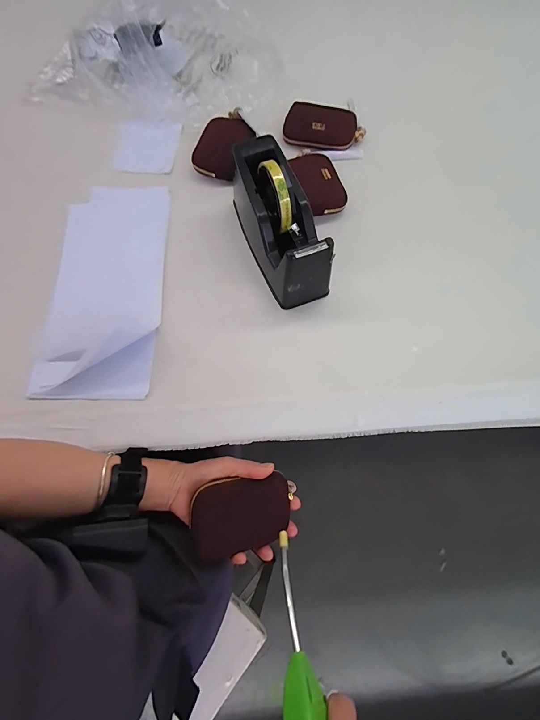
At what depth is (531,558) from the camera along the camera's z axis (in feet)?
3.350

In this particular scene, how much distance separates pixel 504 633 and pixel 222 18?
1665 mm

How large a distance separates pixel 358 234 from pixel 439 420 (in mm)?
281

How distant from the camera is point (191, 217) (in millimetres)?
472

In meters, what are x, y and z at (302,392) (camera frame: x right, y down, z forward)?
(0.040, 0.040, 0.382)

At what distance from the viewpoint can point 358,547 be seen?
1.061 m

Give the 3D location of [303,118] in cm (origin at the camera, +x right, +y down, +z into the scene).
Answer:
(5.4, -38.8, 50.9)

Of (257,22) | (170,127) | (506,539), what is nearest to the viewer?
(170,127)

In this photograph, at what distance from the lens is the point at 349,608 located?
98.9cm

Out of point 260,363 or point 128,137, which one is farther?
point 128,137

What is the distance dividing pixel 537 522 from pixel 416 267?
1158 millimetres

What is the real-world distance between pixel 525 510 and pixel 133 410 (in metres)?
1.367

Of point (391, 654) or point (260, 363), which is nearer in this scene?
point (260, 363)

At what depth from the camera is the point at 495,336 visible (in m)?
0.417

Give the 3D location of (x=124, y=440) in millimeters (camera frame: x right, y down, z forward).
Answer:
(-164, 91, 359)

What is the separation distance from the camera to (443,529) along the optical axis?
3.254ft

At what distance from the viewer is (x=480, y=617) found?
951 millimetres

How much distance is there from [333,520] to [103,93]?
1.262 metres

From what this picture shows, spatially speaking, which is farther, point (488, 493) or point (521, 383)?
point (488, 493)

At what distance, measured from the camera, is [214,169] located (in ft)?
1.576

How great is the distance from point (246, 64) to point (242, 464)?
69.1 cm

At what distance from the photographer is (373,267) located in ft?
1.478

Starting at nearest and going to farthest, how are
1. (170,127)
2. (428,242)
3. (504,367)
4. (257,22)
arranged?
1. (504,367)
2. (428,242)
3. (170,127)
4. (257,22)
